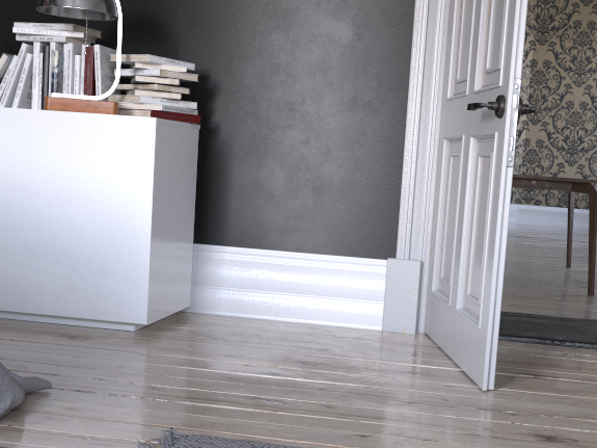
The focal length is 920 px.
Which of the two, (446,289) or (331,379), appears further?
(446,289)

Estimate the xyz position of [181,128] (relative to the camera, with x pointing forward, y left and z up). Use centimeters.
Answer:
(404, 50, 41)

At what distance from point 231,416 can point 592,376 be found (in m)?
1.56

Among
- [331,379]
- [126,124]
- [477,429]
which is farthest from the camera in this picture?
[126,124]

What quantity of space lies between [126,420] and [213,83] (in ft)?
7.00

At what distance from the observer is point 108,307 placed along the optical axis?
3.83 meters

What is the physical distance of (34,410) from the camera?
266 cm

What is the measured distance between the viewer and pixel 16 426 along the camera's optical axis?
8.22 ft

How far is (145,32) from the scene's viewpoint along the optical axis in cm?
442

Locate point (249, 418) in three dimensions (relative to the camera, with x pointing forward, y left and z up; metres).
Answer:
(2.69, 0.14, -0.57)

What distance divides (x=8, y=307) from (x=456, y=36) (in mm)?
2222

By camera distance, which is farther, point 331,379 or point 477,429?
point 331,379

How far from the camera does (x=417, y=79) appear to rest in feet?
13.6

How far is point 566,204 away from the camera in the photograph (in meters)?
12.8

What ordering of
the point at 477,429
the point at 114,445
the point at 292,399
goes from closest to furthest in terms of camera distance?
the point at 114,445, the point at 477,429, the point at 292,399

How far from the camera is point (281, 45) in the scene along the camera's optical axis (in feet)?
14.1

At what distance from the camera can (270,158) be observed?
433 cm

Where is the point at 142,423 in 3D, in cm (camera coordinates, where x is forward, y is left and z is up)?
(259, 43, -56)

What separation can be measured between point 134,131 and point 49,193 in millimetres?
447

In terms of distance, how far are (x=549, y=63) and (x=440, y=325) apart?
31.7 ft

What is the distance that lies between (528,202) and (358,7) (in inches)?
362

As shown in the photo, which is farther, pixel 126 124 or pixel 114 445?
pixel 126 124

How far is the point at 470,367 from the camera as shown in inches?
131
